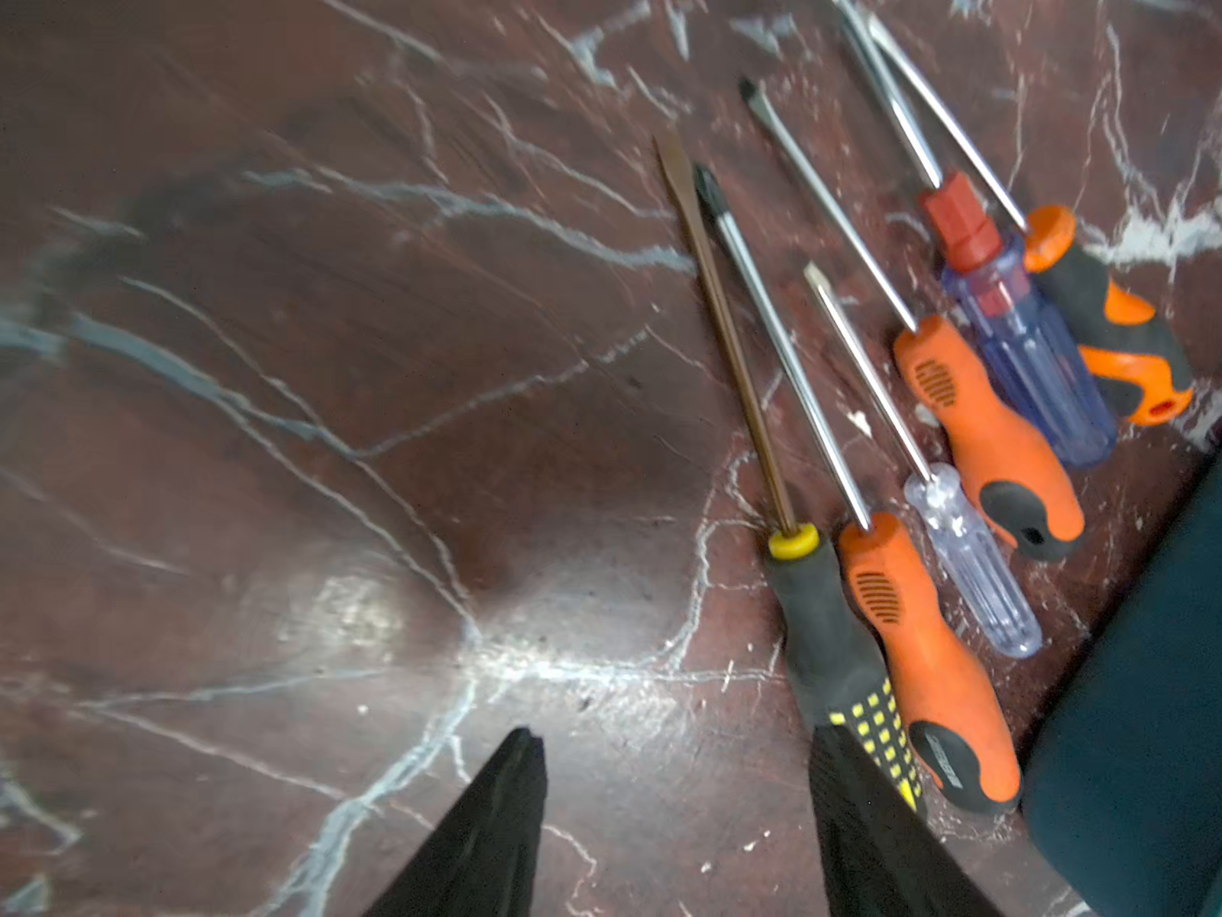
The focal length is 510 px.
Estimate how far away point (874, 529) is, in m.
0.145
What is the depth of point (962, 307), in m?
0.148
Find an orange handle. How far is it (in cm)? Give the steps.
Location: (961, 740)
Edges: (873, 527), (991, 812)
Size in the image = sqrt((991 - 873)^2 + (812 - 527)^2) = 308 px
Real size ≈ 9.6 cm
Depth = focal length * real size / size in the image = 510 * 9.6 / 308 = 15.9 cm
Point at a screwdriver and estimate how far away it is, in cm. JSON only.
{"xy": [1133, 354], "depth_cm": 15.1}
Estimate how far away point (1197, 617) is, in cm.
17.9
